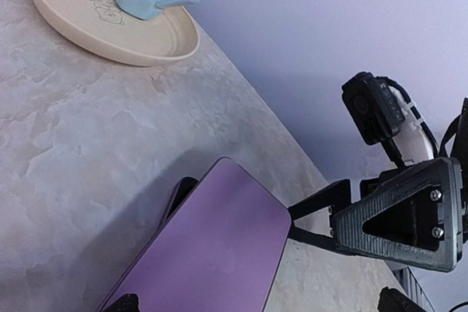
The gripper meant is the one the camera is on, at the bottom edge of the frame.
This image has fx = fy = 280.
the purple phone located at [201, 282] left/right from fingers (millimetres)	28 to the left
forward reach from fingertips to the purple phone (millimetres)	30
